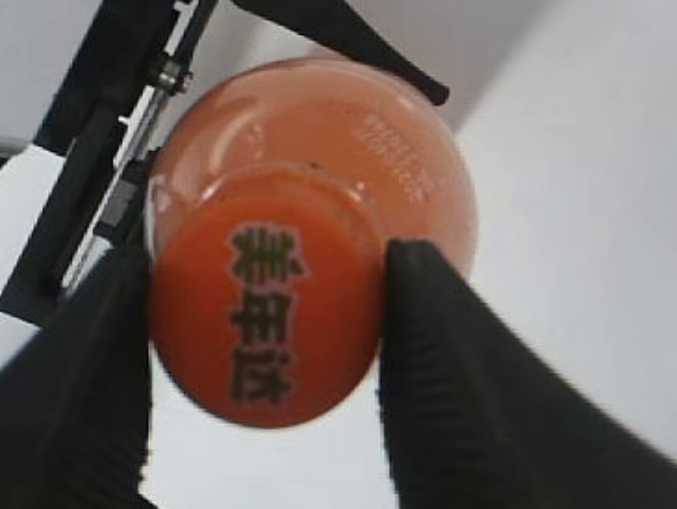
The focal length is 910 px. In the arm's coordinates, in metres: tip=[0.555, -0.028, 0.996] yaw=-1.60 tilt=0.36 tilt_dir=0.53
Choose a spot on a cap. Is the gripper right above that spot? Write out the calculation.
Cap: pixel (266, 316)
Where the gripper would land: (269, 316)
Offset right in the picture ≈ 0.002 m
Offset up in the picture ≈ 0.003 m
Picture right, in the arm's axes = (cos(yaw), sin(yaw)) = (cos(-1.60), sin(-1.60)) = (-0.029, -1.000)
Picture up, in the arm's axes = (-sin(yaw), cos(yaw)) = (1.000, -0.029)
Move = offset right · picture right + offset up · picture up = 0.002 · (-0.029, -1.000) + 0.003 · (1.000, -0.029) = (0.003, -0.002) m
Goal = tip + move = (0.555, -0.028) + (0.003, -0.002) = (0.558, -0.030) m
Distance to move = √(0.003² + (-0.002)²) = 0.004 m
Lined up (within 0.02 m)? 0.004 < 0.02, so yes
